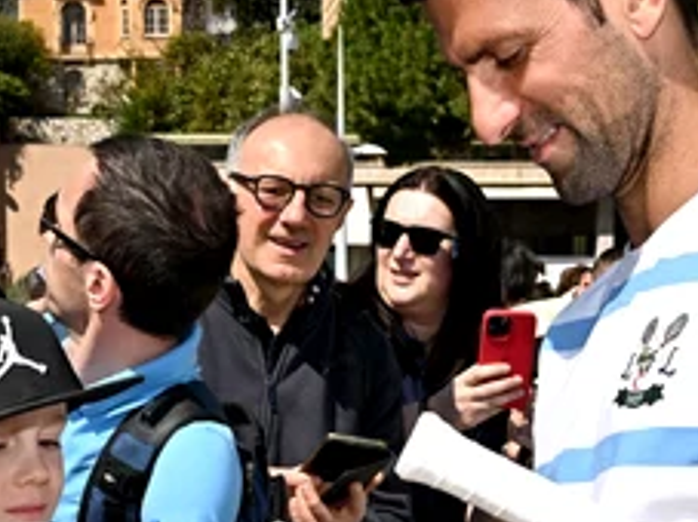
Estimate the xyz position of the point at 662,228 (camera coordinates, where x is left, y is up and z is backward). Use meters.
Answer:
(-0.39, 0.04, -2.20)

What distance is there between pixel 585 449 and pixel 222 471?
1021 millimetres

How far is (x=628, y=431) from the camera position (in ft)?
6.70

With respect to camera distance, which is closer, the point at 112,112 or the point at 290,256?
the point at 290,256

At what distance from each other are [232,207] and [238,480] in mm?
679

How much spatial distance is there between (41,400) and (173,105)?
199ft

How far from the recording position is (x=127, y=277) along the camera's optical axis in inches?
132

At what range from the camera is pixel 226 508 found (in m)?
3.01

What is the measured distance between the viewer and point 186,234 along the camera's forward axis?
11.1ft

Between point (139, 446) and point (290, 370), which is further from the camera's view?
point (290, 370)

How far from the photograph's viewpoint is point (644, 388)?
2.04 meters

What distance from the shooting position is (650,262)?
2176 millimetres

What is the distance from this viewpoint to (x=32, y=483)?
8.66ft

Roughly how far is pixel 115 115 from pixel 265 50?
606 centimetres

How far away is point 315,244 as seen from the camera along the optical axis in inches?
175

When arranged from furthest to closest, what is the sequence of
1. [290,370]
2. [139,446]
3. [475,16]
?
[290,370] > [139,446] > [475,16]

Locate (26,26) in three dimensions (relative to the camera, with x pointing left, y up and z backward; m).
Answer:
(12.20, 8.88, -66.45)

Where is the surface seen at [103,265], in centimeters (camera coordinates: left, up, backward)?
(47, -1, -339)

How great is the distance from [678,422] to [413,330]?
11.3 feet

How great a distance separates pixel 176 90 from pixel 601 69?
2424 inches

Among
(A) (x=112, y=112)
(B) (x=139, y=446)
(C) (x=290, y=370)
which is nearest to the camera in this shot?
(B) (x=139, y=446)

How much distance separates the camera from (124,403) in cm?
321
